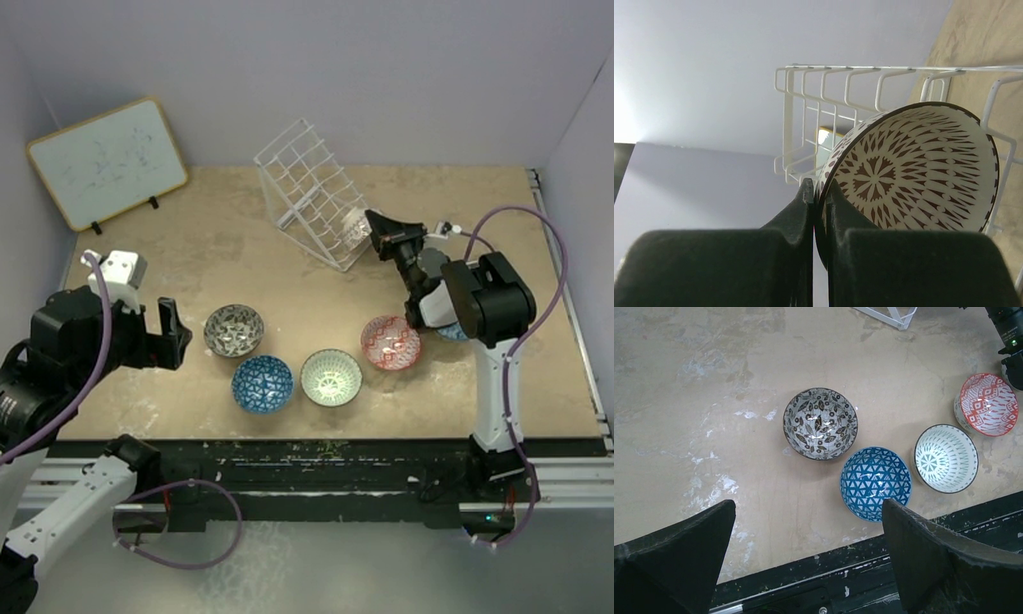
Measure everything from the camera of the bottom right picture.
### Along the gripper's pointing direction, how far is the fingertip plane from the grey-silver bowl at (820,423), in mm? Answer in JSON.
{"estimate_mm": 262}

